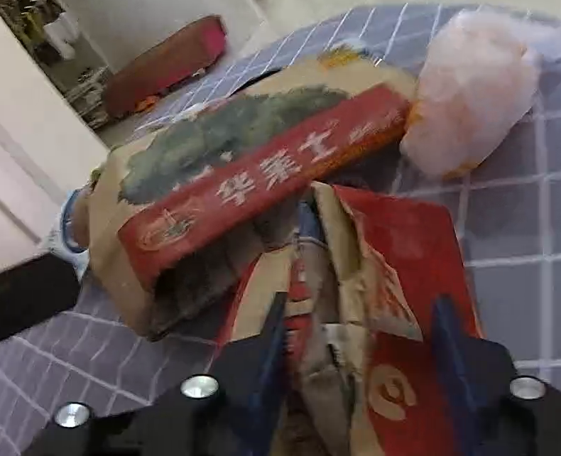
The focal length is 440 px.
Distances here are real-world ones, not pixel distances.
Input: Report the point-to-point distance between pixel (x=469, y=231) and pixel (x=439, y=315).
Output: 5.9 centimetres.
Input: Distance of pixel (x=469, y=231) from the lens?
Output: 14.8 centimetres.
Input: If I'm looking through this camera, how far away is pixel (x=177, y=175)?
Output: 17.8 centimetres.
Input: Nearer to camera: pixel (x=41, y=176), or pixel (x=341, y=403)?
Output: Pixel (x=341, y=403).
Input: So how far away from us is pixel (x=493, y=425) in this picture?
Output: 6.7 centimetres.
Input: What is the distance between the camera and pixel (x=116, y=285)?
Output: 18.0 centimetres.
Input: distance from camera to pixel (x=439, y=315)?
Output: 10.1 centimetres.
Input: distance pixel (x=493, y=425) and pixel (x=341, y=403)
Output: 3.4 centimetres.
